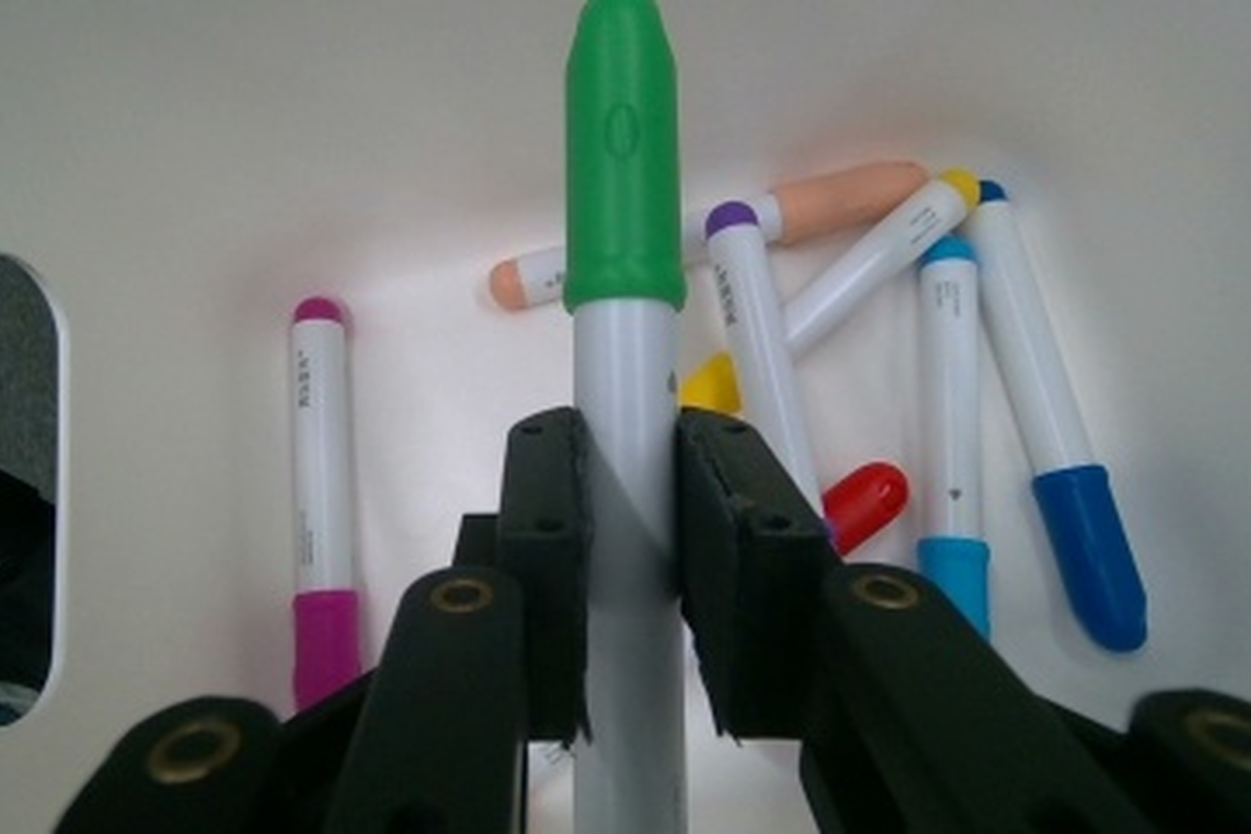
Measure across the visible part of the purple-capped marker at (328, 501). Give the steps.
Real size ≈ 1.5 cm
Opposite edges: (298, 502), (354, 501)
Size in pixels = √((354 − 298)² + (502 − 501)²) = 56 px
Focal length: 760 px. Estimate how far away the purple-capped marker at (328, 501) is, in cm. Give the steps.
Distance from the camera = focal length × real size / size in pixels = 760 × 1.5 / 56 = 20.4 cm
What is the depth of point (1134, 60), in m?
0.173
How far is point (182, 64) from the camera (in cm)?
15.8
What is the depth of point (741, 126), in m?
0.210
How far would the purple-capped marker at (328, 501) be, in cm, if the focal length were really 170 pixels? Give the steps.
Distance from the camera = focal length × real size / size in pixels = 170 × 1.5 / 56 = 4.6 cm
